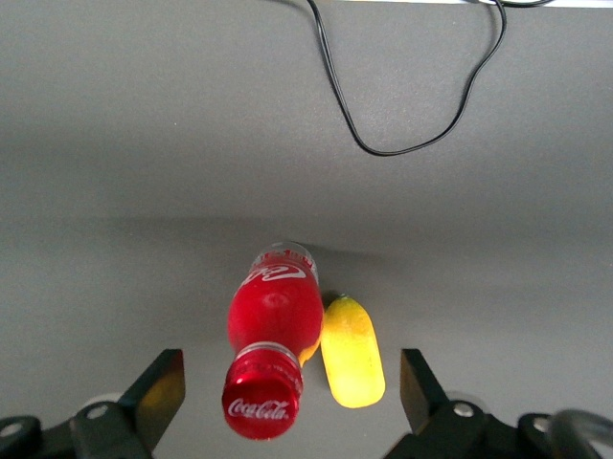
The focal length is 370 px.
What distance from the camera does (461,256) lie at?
1.003ft

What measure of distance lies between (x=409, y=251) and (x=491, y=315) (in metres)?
0.093

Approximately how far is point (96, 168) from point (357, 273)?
0.223 meters

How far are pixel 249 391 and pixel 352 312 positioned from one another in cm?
15.8

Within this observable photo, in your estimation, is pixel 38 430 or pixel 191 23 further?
pixel 191 23

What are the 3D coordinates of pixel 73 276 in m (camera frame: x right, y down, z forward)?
(-0.192, 0.038, 0.296)

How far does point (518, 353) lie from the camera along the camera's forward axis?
320 millimetres

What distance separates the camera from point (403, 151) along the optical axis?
0.292m

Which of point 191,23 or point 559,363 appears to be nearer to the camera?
point 191,23

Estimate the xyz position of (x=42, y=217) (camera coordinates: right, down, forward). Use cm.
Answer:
(-21.2, -1.0, 28.9)

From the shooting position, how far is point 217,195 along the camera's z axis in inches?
11.48

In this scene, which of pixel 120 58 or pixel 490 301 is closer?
pixel 120 58

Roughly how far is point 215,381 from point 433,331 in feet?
0.625

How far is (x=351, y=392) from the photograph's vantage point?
0.873 ft

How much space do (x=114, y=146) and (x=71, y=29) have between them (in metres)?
0.090

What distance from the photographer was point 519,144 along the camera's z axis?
0.295 meters

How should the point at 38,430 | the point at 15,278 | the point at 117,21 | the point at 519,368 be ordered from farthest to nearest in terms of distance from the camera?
the point at 519,368
the point at 15,278
the point at 117,21
the point at 38,430

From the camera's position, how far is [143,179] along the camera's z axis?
0.944ft

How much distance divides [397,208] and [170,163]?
0.183 m

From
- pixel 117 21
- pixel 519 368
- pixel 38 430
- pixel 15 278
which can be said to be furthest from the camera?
pixel 519 368

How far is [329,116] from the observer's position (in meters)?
0.287

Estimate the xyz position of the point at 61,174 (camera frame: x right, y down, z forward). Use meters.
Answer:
(-0.194, -0.043, 0.285)

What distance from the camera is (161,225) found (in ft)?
0.961
